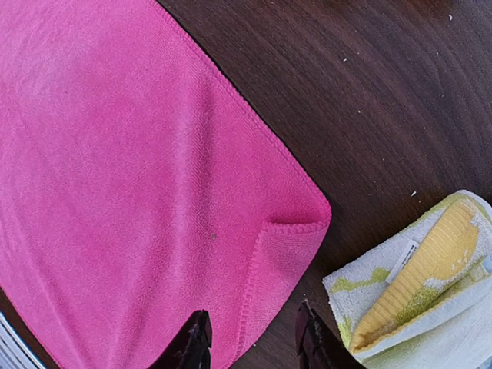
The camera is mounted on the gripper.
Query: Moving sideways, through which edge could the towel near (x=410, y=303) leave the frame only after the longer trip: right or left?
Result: left
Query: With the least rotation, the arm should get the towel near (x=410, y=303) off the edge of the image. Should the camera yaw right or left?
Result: left
